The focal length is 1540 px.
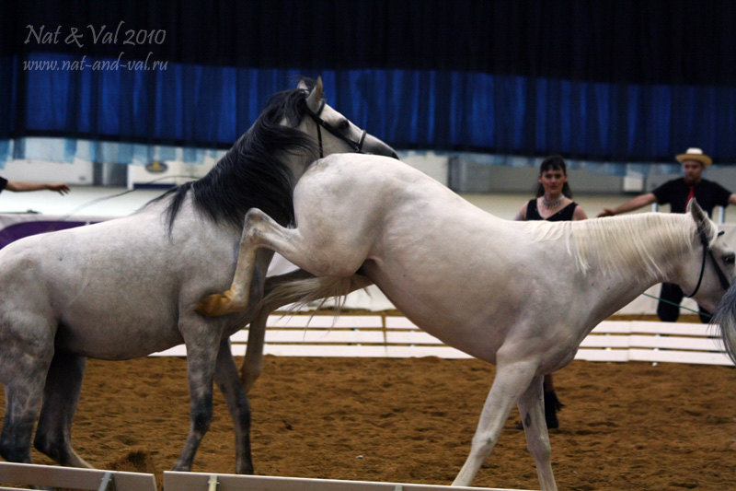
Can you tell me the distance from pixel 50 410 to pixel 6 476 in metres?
1.57

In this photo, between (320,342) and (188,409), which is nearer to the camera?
(188,409)

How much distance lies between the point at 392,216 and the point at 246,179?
82 cm

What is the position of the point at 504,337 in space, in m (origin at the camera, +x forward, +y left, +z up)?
(6.78, -0.60, -0.40)

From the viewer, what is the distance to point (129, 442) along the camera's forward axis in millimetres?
9445

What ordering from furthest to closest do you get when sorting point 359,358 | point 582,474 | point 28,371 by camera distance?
point 359,358
point 582,474
point 28,371

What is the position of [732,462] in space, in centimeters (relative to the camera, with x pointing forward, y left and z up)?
(920, -217, -129)

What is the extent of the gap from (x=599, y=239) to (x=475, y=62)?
16310mm

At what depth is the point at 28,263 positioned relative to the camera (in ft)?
22.4

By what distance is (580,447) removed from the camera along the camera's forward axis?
9.77m

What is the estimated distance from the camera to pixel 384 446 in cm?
964

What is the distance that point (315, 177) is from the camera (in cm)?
698

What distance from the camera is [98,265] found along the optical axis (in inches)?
273

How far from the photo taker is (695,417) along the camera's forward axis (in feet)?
37.0

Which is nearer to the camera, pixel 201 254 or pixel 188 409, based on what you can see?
pixel 201 254

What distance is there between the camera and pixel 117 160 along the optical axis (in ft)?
71.3

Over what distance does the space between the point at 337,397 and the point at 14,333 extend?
5.57 metres

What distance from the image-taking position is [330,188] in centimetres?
685

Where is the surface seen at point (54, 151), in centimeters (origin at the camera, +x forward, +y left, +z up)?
(2139, 434, 130)

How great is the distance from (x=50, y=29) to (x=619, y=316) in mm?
8475

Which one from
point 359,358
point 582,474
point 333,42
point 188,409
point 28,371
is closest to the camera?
point 28,371

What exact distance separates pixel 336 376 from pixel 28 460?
263 inches
